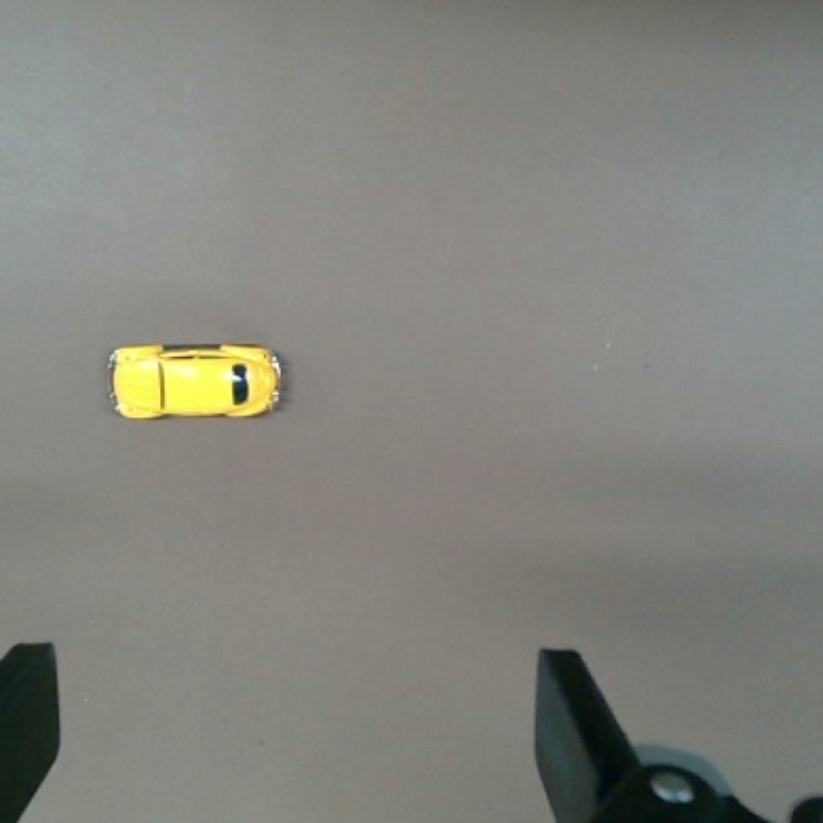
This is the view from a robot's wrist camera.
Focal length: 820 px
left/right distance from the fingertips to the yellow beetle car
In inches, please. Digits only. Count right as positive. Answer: -4.4
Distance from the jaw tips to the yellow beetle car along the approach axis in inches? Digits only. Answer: 13.8
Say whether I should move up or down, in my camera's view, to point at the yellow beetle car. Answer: up
